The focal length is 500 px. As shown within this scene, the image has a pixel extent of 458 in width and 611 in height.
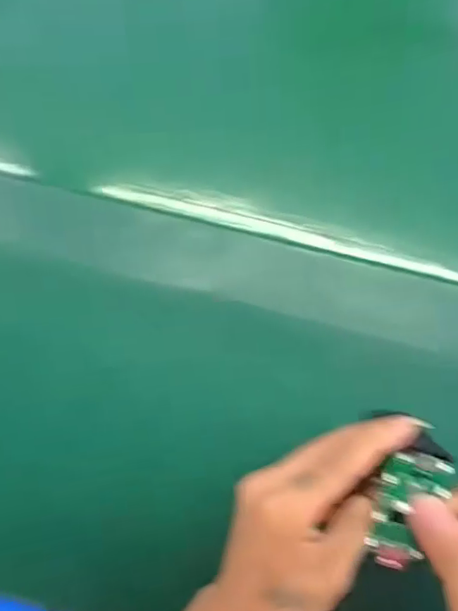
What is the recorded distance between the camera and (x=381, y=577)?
371 millimetres

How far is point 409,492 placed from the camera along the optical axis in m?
0.247

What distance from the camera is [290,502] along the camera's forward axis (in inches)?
9.44

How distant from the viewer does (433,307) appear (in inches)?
14.07

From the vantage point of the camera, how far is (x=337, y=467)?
23.7cm

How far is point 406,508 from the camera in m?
0.246

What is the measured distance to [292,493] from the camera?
0.789 ft

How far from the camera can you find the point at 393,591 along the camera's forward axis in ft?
1.195

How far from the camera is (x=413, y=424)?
246 mm
